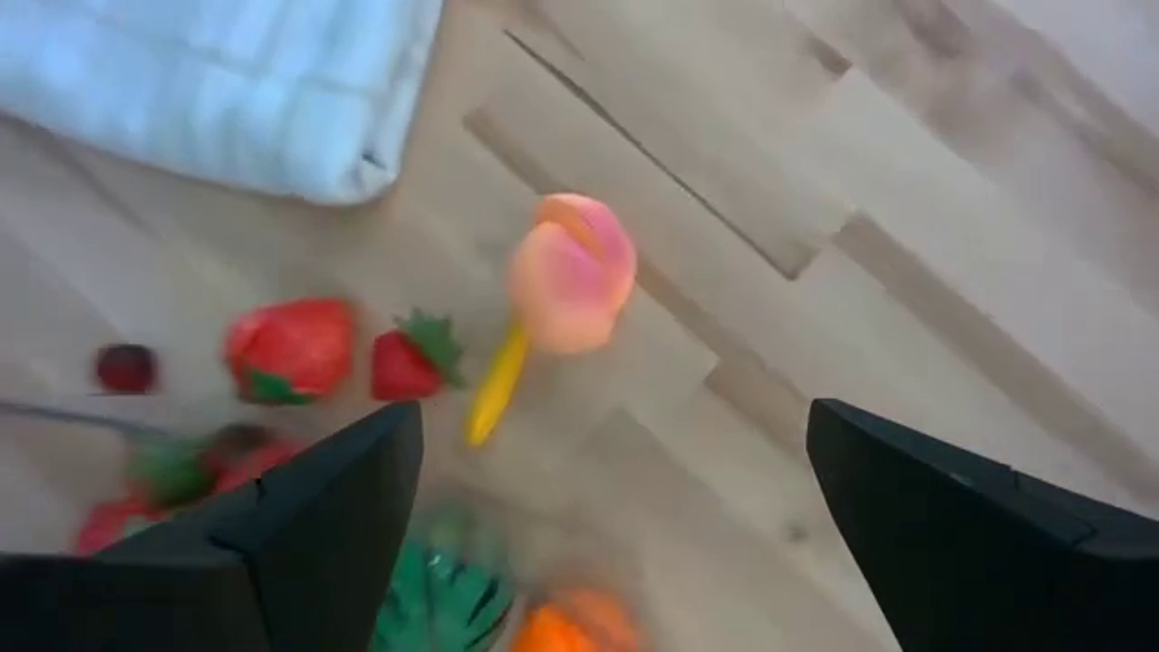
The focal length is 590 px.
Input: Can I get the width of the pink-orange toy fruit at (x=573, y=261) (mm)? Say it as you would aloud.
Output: forty-six millimetres
